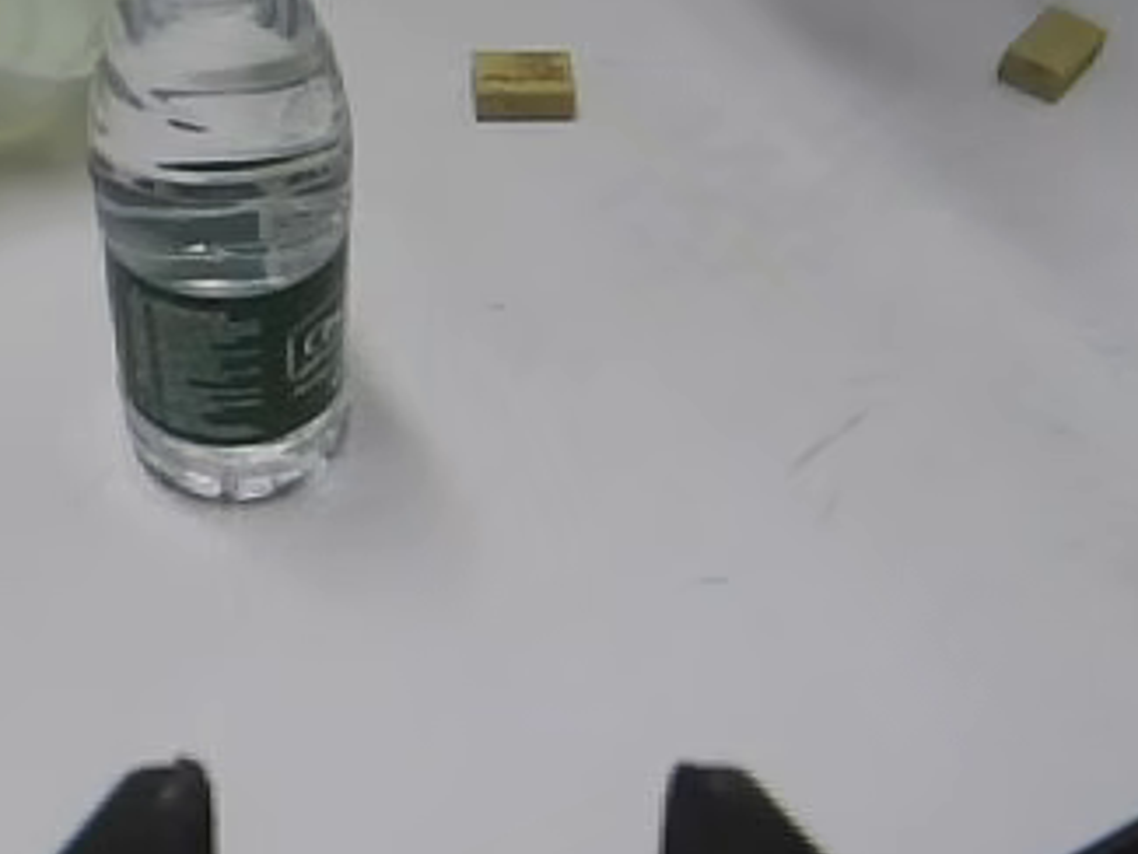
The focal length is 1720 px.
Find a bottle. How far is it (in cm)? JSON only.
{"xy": [218, 208], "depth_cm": 36.7}
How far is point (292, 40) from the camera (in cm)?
35.5
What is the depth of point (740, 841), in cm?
10.4
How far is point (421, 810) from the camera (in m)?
0.388
